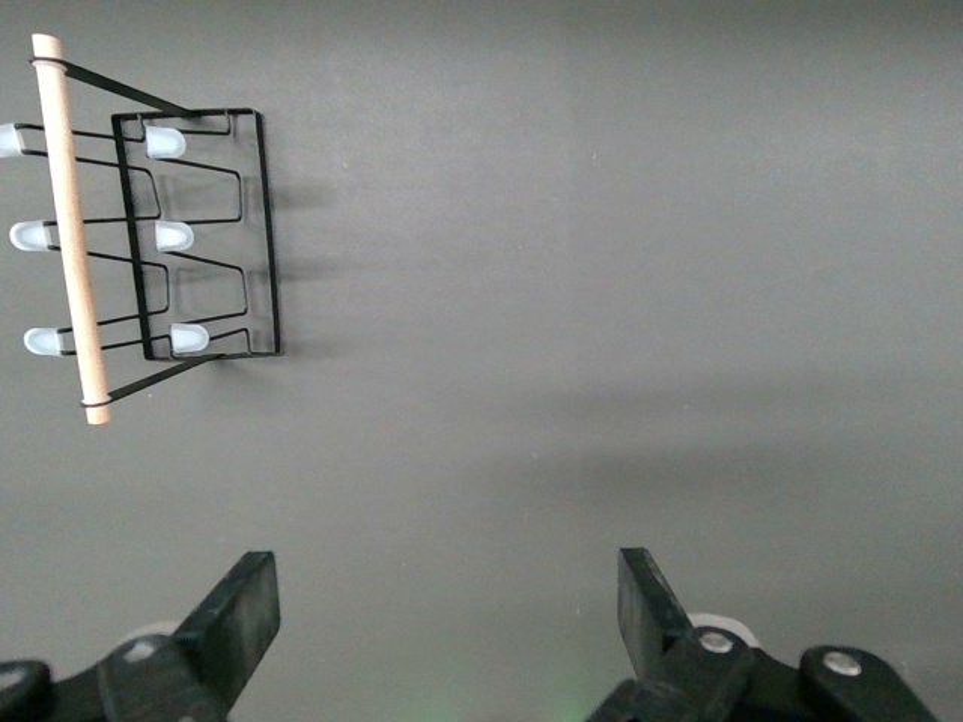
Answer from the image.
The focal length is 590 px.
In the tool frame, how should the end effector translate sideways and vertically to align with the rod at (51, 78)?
0.260 metres to the left / 0.224 metres up
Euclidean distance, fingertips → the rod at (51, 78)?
0.405 metres
